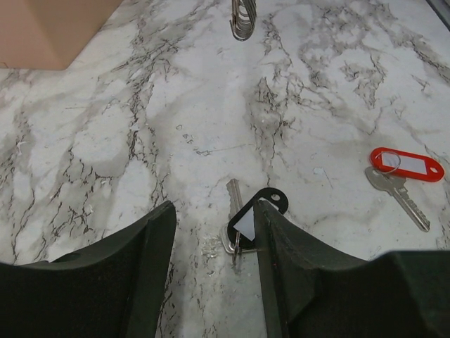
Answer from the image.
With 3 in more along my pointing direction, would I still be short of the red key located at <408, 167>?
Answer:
No.
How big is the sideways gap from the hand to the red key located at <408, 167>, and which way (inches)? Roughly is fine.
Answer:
5 in to the right.
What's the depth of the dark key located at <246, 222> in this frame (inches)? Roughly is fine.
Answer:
7 in.
